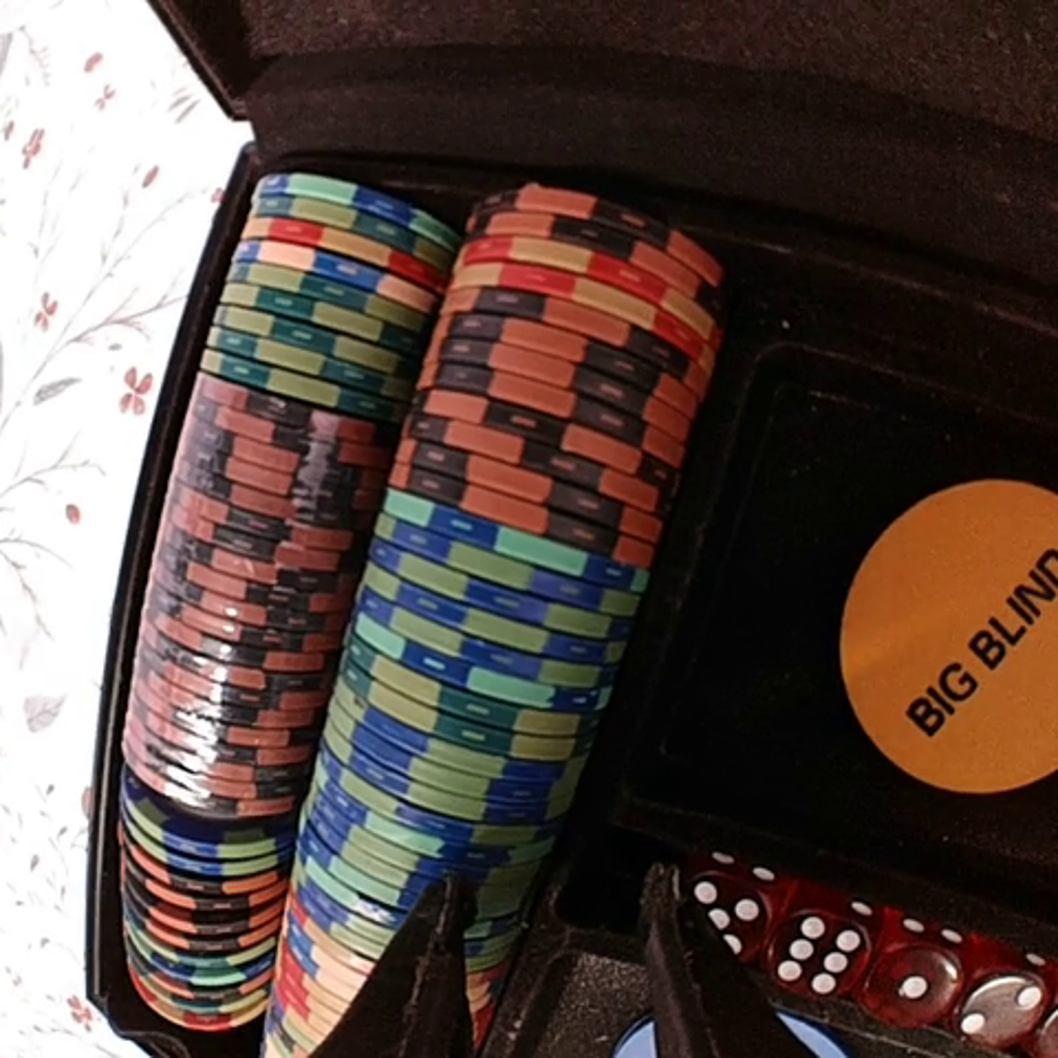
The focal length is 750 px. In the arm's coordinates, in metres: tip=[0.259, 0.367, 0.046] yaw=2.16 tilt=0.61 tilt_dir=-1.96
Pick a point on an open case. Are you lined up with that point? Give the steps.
Open case: pixel (829, 199)
Where the gripper would land if lowered vertically: (585, 871)
Error right in the picture ~ 0.040 m
Error up in the picture ~ 0.091 m
Picture right, in the arm's axes = (cos(yaw), sin(yaw)) = (cos(2.16), sin(2.16)) = (-0.556, 0.831)
Picture up, in the arm's axes = (-sin(yaw), cos(yaw)) = (-0.831, -0.556)
Move = error right * picture right + error up * picture up = 0.040 * (-0.556, 0.831) + 0.091 * (-0.831, -0.556) = (-0.098, -0.017) m
Goal = tip + move = (0.259, 0.367) + (-0.098, -0.017) = (0.161, 0.350) m
Length of the move = sqrt((-0.098)**2 + (-0.017)**2) = 0.099 m
Lined up (within 0.02 m)? 0.099 >= 0.02, so no
